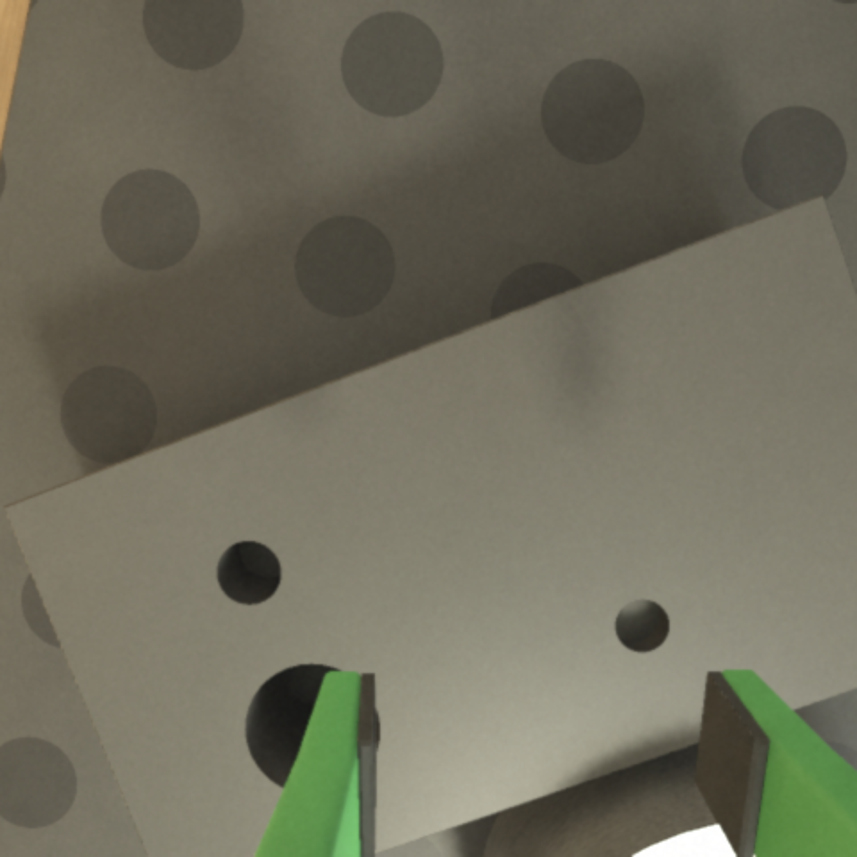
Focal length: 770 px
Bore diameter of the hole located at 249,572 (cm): 1.4
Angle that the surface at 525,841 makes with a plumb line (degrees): 2
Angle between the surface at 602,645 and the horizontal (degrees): 0
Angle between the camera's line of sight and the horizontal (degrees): 86
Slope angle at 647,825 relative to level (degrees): 89
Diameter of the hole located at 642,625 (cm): 1.1
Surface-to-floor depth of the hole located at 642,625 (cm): 0.6
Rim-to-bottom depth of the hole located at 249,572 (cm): 2.2
